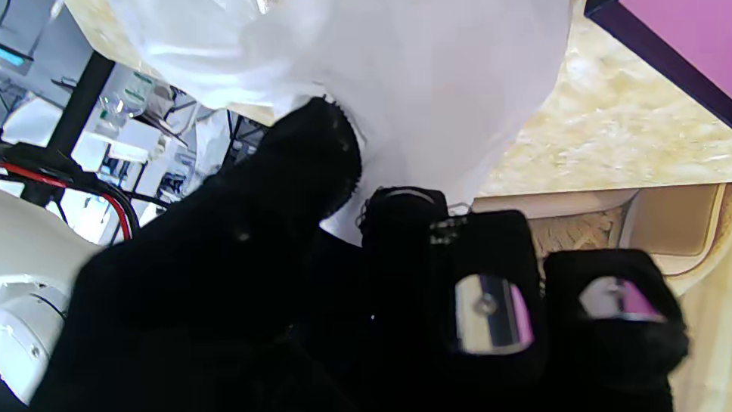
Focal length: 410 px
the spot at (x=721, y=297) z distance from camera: 37.8 centimeters
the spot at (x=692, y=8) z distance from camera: 19.0 centimeters
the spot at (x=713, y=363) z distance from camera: 36.2 centimeters
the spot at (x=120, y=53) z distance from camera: 66.6 centimeters
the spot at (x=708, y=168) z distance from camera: 39.5 centimeters
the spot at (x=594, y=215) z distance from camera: 53.7 centimeters
